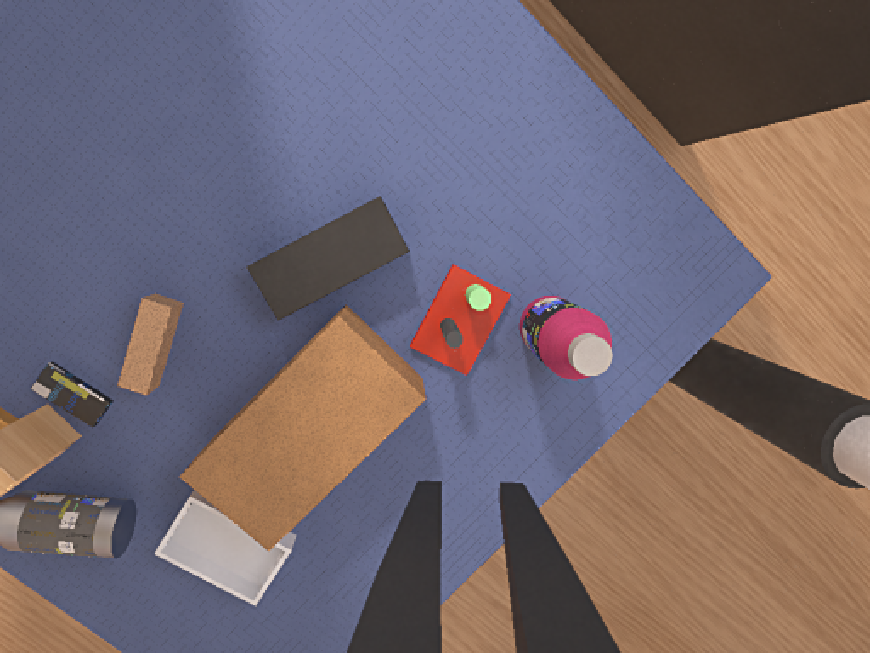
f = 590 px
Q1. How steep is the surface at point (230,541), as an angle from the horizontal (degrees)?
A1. Approximately 0 degrees

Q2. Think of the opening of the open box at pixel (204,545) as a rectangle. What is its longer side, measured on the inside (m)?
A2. Approximately 0.10 metres

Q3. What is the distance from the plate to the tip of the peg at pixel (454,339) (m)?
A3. Approximately 0.06 metres

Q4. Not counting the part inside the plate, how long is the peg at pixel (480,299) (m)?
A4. Approximately 0.03 metres

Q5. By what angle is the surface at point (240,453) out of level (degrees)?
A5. Approximately 0 degrees

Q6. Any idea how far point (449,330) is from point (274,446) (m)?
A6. Approximately 0.18 metres

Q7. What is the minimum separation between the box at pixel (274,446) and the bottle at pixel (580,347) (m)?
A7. Approximately 0.10 metres

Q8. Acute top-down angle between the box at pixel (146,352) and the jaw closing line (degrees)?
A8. Approximately 71 degrees

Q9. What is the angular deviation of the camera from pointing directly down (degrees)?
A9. Approximately 11 degrees

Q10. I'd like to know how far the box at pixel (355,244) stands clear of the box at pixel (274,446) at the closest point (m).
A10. Approximately 0.02 metres

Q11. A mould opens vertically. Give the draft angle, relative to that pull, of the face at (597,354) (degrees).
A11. Approximately 90 degrees

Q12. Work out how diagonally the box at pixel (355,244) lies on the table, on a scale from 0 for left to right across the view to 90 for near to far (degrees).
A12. Approximately 27 degrees

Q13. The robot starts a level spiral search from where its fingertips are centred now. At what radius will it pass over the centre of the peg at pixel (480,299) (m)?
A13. Approximately 0.05 metres

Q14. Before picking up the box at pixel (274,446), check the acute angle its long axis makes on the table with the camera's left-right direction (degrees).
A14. Approximately 45 degrees

